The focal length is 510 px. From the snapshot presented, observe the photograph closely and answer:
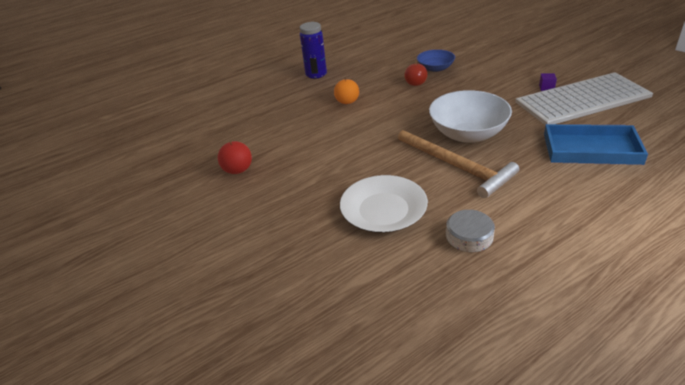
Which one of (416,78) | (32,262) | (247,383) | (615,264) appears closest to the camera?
(247,383)

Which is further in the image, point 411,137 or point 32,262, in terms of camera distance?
point 411,137

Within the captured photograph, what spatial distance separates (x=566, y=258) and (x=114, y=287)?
2.637ft

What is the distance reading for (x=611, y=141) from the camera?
1.13 m

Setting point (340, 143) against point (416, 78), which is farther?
point (416, 78)

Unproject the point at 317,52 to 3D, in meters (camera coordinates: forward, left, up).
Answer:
(1.456, 0.071, 0.399)

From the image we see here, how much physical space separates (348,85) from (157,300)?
0.73 metres

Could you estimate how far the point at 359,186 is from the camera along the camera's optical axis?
41.92 inches

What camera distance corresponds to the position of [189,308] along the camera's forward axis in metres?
0.87

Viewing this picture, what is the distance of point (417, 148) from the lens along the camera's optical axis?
1175 millimetres

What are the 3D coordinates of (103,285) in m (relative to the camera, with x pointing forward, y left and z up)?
(0.933, 0.436, -0.169)

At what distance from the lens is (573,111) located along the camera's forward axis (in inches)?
48.04

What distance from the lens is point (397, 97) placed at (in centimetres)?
138.1

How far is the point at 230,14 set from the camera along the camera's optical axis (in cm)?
201.4

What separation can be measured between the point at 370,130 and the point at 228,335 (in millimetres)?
638

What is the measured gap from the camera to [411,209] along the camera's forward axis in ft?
3.31

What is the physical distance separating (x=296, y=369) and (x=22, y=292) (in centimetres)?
55.1
